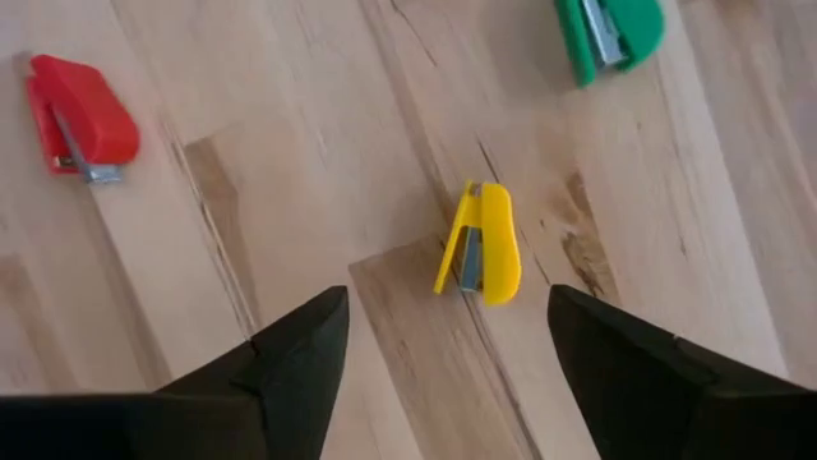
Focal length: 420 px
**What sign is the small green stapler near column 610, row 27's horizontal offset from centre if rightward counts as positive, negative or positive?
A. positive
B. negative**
A. positive

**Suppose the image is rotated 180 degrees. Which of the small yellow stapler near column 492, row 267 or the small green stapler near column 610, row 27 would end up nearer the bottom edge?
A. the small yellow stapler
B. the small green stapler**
B. the small green stapler

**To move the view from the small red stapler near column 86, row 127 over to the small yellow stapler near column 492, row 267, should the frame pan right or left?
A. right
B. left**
A. right

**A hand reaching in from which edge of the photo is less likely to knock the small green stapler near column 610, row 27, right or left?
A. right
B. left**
B. left

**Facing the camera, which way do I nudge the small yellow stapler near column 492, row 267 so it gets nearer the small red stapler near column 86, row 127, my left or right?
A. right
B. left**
A. right

